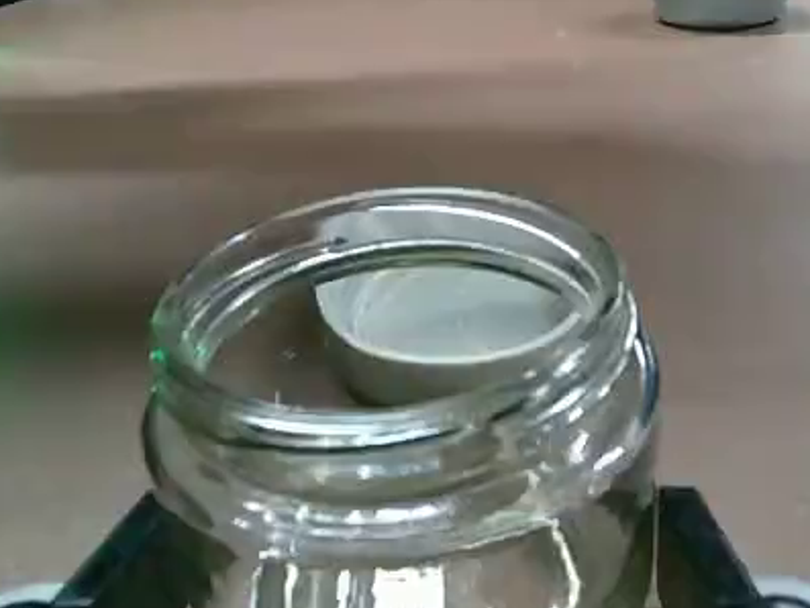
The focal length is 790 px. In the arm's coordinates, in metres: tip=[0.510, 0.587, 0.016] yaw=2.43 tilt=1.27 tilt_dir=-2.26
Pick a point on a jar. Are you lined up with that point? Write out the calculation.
Jar: pixel (411, 543)
Going straight down, the gripper lands at: (438, 558)
Offset right in the image ≈ 0.002 m
Offset up in the image ≈ -0.038 m
Image right, in the arm's axes = (cos(yaw), sin(yaw)) = (cos(2.43), sin(2.43)) = (-0.757, 0.653)
Image up, in the arm's axes = (-sin(yaw), cos(yaw)) = (-0.653, -0.757)
Move = offset right × image right + offset up × image up = 0.002 × (-0.757, 0.653) + (-0.038) × (-0.653, -0.757) = (0.023, 0.030) m
Goal = tip + move = (0.510, 0.587) + (0.023, 0.030) = (0.533, 0.617) m
Length of the move = √(0.023² + 0.030²) = 0.038 m
Lined up (within 0.02 m)? 0.038 ≥ 0.02, so no
